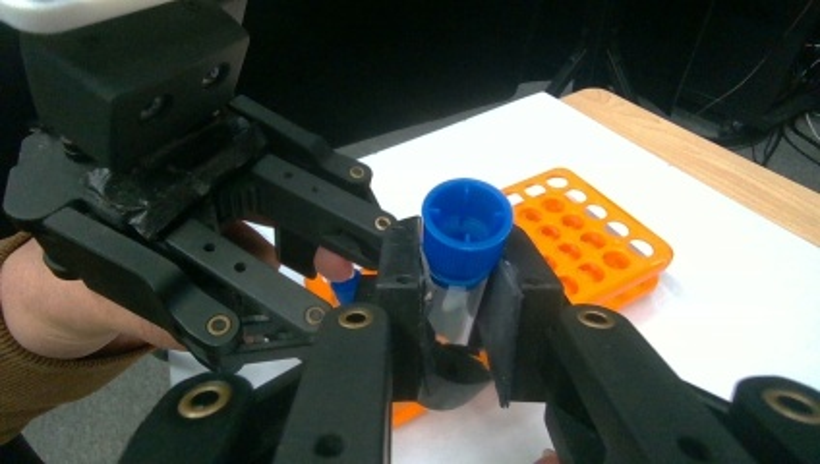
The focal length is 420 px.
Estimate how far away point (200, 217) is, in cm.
13.6
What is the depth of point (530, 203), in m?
0.34
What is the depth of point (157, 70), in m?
0.11
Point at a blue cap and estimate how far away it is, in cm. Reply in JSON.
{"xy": [465, 207], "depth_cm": 8.6}
